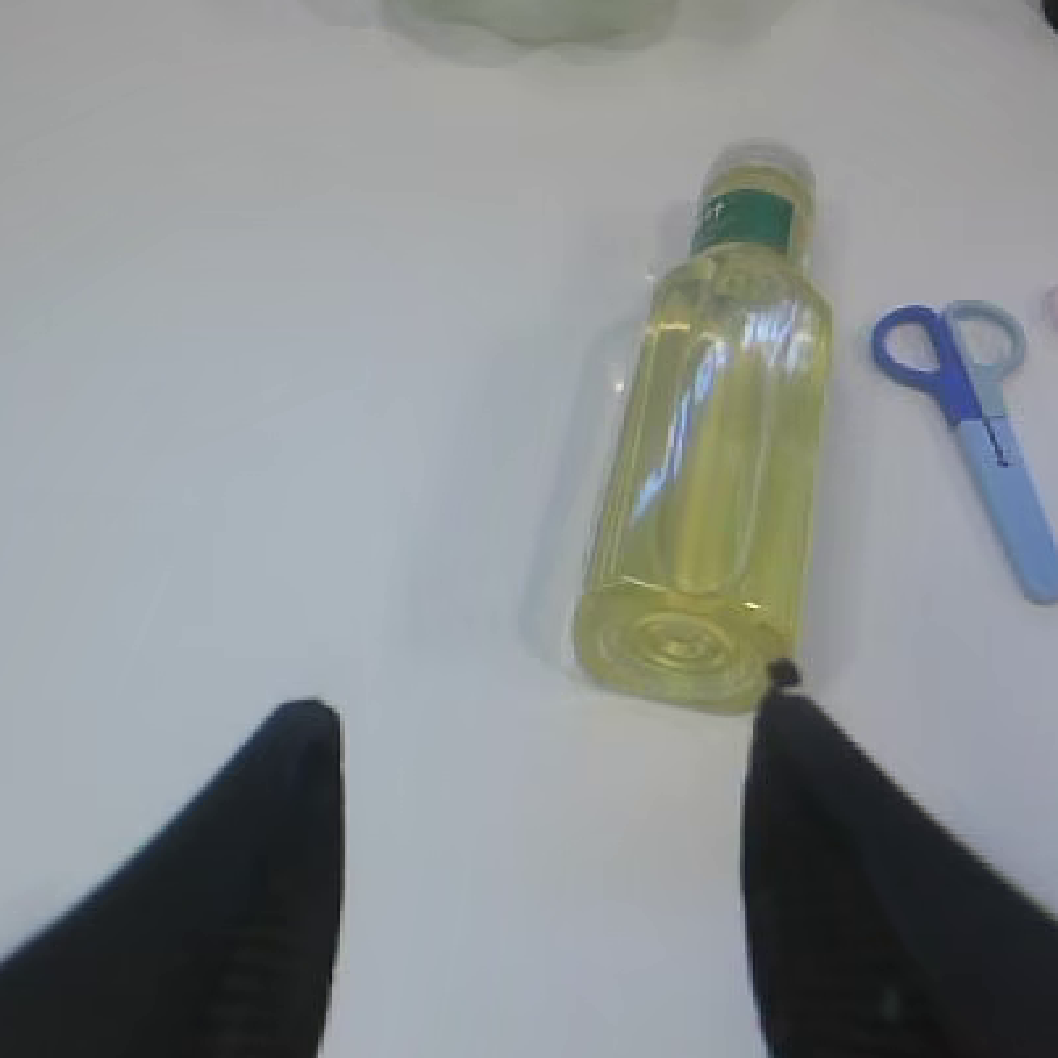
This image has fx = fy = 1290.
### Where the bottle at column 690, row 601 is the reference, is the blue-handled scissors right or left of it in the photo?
right

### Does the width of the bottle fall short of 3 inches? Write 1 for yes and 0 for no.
1

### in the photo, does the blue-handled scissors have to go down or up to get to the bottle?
down

